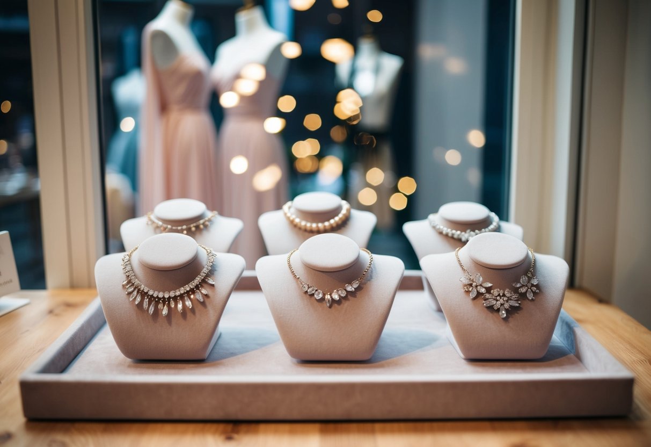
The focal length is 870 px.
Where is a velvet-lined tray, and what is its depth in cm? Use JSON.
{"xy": [321, 385], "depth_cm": 95.2}
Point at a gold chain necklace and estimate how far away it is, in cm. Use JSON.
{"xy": [334, 292], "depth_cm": 104.3}
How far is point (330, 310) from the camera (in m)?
1.037
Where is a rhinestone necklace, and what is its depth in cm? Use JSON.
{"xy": [167, 295], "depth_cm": 104.8}
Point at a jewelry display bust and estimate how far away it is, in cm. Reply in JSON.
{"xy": [167, 275], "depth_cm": 105.5}
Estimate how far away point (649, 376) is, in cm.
105.9
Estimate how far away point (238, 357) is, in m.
1.085
